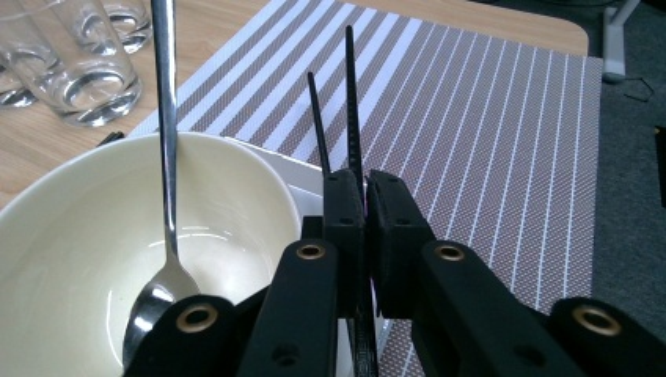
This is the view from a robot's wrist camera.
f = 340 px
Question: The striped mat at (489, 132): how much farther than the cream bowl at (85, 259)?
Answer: approx. 8.7 cm

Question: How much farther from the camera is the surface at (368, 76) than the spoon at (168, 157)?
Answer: approx. 12.8 cm

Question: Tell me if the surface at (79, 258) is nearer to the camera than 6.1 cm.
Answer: no

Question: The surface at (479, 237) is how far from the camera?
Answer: approx. 19.4 cm

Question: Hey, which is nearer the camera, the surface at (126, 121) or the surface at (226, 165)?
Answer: the surface at (226, 165)

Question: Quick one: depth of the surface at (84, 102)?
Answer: approx. 23.3 cm

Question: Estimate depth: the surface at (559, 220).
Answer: approx. 20.0 cm

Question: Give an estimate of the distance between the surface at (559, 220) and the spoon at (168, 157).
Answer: approx. 21.4 cm

